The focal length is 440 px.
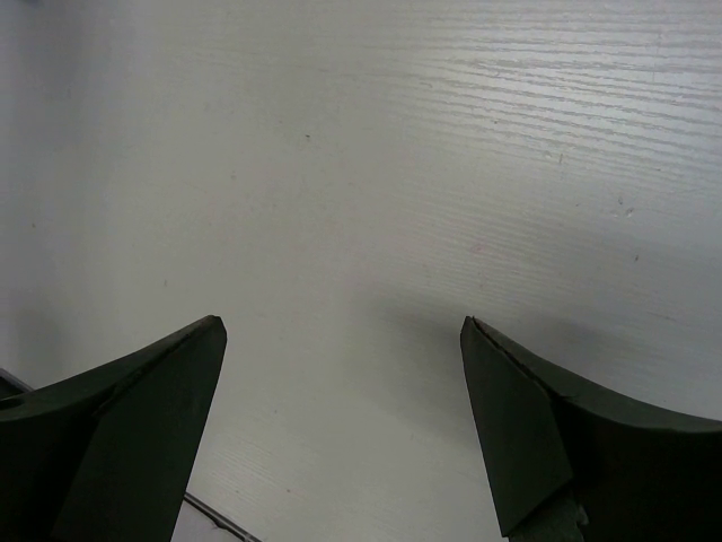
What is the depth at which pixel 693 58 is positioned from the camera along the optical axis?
0.614 ft

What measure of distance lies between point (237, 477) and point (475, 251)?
0.29 m

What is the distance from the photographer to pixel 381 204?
0.881 feet

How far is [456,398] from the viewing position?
271mm

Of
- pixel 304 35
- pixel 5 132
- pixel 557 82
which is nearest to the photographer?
pixel 557 82

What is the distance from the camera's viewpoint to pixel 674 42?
189 mm

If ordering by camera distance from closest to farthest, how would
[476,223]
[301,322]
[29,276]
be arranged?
[476,223], [301,322], [29,276]

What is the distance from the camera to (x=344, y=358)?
11.96 inches

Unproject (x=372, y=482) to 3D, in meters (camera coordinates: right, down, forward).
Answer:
(0.008, 0.146, 0.314)

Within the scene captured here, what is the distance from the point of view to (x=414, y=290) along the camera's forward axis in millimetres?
270

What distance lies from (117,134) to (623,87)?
1.202 ft

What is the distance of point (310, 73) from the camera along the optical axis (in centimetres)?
27.3

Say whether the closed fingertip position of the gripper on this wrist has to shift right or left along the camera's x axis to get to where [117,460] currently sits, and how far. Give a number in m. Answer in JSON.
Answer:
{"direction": "left", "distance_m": 0.041}

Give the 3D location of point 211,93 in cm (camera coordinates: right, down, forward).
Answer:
(-10.7, -13.1, 31.2)

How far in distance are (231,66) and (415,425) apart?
0.890 feet

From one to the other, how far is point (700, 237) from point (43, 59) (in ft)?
1.68

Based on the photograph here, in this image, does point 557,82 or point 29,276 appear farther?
point 29,276

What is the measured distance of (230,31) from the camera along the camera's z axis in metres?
0.29

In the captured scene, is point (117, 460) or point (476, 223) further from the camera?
point (476, 223)

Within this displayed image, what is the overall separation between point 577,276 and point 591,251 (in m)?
0.01

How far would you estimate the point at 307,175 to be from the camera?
0.29m

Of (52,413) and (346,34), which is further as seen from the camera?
(346,34)

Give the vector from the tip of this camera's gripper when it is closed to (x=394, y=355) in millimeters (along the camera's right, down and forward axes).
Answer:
(27, 33, 136)

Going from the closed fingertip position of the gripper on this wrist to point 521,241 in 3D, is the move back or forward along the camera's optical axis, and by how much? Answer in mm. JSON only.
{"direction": "forward", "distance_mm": 85}

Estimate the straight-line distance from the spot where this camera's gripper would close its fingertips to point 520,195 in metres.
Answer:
0.14

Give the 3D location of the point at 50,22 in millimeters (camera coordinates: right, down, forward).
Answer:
(-269, -221, 379)

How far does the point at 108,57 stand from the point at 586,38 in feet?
1.15
